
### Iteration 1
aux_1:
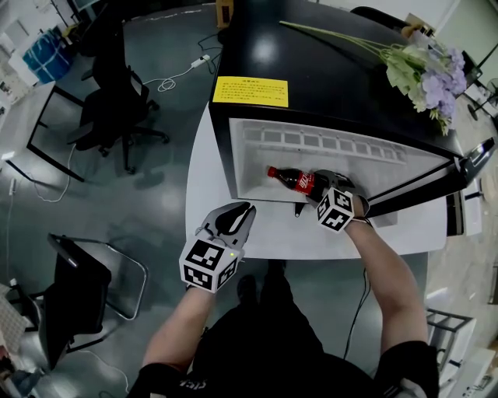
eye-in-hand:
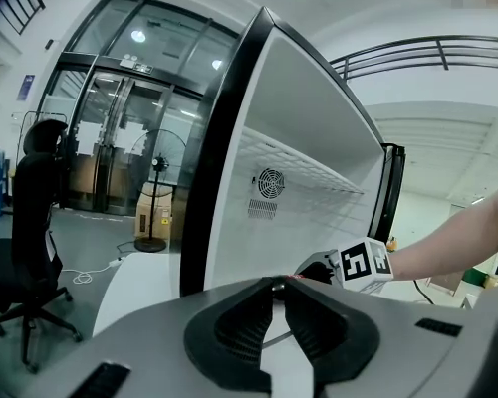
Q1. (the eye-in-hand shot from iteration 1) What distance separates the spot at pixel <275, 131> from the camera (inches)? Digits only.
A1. 13.3

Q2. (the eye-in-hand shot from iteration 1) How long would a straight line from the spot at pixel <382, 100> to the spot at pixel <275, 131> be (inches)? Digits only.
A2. 76.9


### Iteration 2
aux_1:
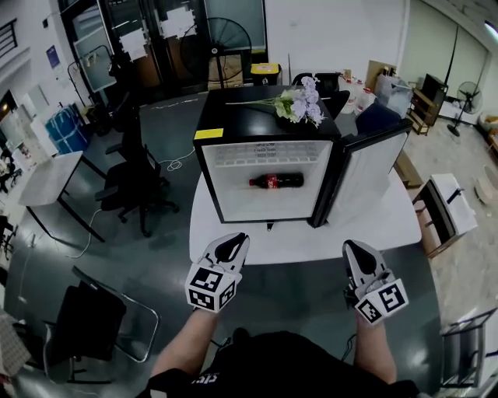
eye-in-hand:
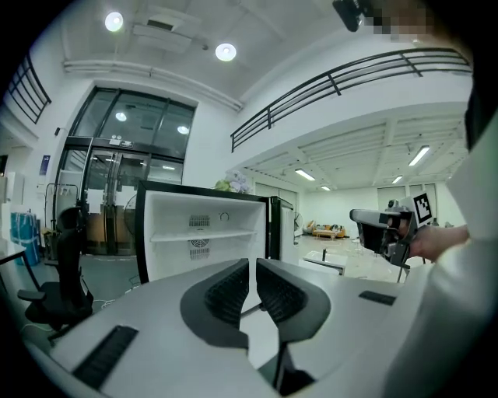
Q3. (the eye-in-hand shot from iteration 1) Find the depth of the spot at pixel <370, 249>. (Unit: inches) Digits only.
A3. 7.1

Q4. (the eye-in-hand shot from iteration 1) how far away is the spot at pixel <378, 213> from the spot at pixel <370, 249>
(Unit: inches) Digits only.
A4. 7.1

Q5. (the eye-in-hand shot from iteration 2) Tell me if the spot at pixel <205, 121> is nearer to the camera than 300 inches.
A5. yes

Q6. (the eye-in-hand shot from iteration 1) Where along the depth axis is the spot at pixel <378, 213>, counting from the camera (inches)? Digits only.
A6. 11.4

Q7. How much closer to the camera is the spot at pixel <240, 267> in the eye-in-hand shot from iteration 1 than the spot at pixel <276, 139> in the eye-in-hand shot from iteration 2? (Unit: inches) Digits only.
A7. 63.8

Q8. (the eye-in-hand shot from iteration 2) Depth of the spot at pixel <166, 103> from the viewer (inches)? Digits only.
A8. 102.8

